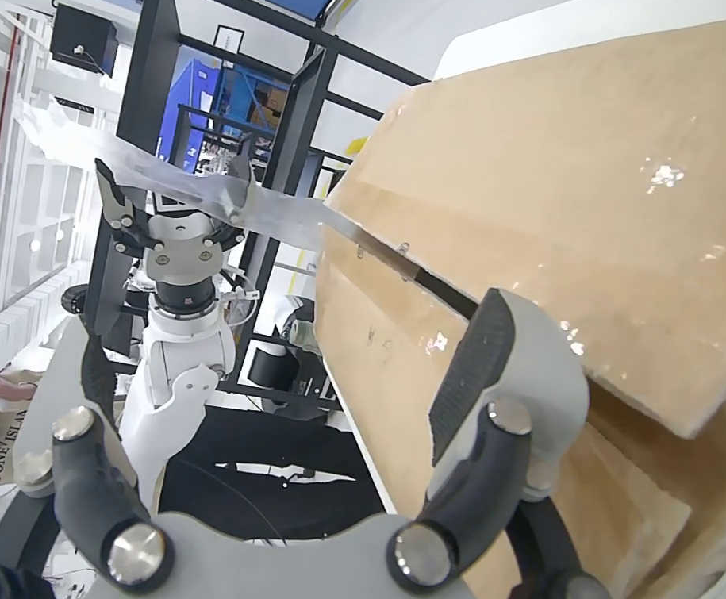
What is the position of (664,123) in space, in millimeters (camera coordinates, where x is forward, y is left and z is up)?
(132, -99, 57)

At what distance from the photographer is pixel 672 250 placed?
0.118 meters

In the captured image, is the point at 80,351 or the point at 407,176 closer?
the point at 80,351

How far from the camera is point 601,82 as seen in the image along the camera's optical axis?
0.517 feet

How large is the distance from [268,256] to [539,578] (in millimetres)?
761

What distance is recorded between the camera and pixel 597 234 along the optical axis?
0.137 metres

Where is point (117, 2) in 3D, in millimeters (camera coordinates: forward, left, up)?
(3033, 2309, 2823)

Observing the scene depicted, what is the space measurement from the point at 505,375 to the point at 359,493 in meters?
1.222

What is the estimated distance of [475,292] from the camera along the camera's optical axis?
16.3 cm

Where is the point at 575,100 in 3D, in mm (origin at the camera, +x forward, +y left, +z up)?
(165, -89, 83)

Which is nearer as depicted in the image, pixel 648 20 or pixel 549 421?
pixel 549 421

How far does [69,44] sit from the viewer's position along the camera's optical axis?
3147mm

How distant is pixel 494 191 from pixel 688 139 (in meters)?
0.072

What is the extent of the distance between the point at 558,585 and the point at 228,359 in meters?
0.402

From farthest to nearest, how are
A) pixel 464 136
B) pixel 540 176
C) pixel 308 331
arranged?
pixel 308 331 > pixel 464 136 > pixel 540 176

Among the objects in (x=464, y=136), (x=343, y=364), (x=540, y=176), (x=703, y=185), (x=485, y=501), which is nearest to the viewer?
(x=485, y=501)

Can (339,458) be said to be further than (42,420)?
Yes

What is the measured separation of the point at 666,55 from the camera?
0.452 ft

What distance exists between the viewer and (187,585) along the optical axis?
0.056 m

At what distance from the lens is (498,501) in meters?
0.069

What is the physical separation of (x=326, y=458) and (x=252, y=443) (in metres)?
0.248

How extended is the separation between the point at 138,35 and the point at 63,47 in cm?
414.5

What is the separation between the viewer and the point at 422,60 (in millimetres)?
1860
